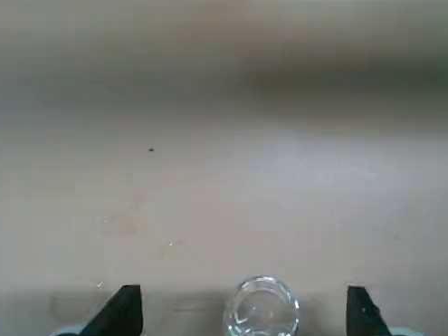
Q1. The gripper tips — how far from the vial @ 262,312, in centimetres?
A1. 3.5 cm.

